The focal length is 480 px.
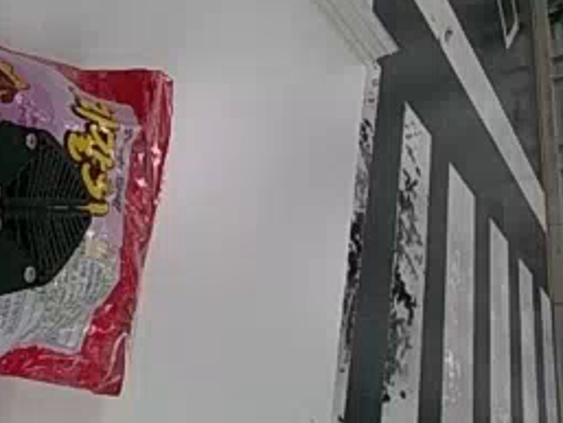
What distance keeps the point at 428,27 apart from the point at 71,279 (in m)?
3.545

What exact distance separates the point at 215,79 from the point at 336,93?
0.206 metres

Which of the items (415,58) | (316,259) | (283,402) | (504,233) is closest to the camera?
(283,402)

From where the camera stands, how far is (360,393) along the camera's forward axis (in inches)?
79.90

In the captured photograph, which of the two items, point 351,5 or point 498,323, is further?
point 498,323

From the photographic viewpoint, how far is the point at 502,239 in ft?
13.939

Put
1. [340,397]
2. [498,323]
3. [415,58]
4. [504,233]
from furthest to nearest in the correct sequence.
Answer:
1. [504,233]
2. [498,323]
3. [415,58]
4. [340,397]

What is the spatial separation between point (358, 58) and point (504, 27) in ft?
18.697

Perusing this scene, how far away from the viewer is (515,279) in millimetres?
4468

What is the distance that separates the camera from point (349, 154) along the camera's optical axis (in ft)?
1.869

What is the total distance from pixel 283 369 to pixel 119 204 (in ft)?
0.831

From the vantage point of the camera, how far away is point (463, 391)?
119.95 inches

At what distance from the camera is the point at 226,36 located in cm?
41.2

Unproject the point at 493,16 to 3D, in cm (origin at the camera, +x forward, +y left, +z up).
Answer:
(504.6, -216.5, 200.7)

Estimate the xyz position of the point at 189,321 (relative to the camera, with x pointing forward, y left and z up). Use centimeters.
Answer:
(34.0, 6.7, -7.9)

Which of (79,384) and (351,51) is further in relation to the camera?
(351,51)

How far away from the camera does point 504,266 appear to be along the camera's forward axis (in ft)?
13.731

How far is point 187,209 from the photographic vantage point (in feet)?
1.153

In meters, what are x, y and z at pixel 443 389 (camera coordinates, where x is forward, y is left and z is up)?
(2.784, -0.905, -1.002)

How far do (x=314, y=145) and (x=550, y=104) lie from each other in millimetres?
7161

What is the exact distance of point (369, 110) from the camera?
239.6 cm

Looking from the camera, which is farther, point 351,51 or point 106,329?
point 351,51

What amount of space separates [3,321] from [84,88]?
4.56 inches
